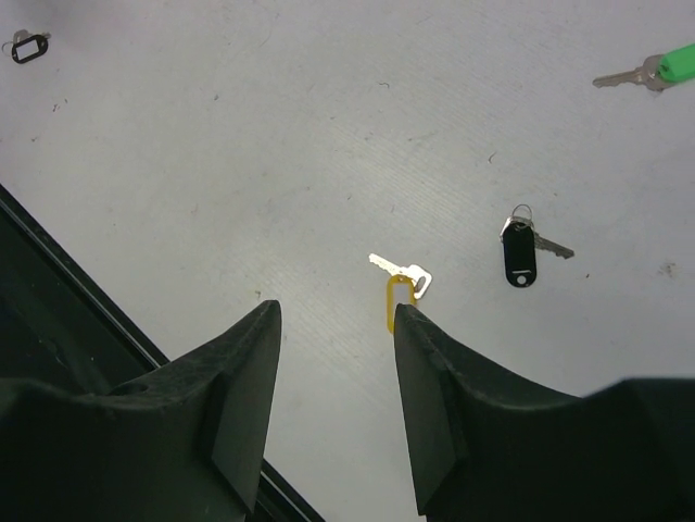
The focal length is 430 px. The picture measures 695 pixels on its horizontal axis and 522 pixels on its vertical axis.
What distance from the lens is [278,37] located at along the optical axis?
0.39 metres

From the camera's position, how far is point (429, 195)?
0.34 m

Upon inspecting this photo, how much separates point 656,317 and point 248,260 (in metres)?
0.32

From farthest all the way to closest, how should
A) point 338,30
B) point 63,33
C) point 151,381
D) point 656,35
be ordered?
point 63,33, point 338,30, point 656,35, point 151,381

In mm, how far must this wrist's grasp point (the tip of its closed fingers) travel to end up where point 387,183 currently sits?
222

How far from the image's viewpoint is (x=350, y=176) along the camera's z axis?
362mm

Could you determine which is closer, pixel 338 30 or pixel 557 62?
pixel 557 62

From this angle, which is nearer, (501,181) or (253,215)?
(501,181)

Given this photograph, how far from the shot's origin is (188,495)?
6.7 cm

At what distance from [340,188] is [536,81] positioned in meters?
0.17

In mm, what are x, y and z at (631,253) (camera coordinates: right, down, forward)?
(203, -4, 300)

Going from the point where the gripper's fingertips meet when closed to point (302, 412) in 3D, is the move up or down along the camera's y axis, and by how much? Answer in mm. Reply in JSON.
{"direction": "down", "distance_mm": 111}

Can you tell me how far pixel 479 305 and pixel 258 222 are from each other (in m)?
0.20

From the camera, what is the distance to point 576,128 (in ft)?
1.03

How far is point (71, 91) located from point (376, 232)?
0.37 meters

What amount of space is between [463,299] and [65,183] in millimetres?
421

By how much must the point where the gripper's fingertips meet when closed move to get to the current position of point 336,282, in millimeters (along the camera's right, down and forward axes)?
(-5, 0, 210)

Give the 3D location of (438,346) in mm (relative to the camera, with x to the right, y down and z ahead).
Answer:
(22, 21, 102)

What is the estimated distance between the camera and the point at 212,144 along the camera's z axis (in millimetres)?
401

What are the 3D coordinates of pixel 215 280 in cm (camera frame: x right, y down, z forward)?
(-11.9, 1.9, 39.2)

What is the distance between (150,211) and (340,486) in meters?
0.31

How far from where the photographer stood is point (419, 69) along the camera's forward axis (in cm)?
35.1

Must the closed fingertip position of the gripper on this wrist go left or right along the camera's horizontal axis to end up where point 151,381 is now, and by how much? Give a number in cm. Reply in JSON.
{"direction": "left", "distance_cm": 3.4}

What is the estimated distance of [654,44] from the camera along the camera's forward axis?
0.999ft

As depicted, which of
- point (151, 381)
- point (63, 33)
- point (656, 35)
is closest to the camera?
point (151, 381)

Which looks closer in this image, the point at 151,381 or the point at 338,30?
the point at 151,381

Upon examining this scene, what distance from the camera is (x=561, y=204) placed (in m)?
0.32
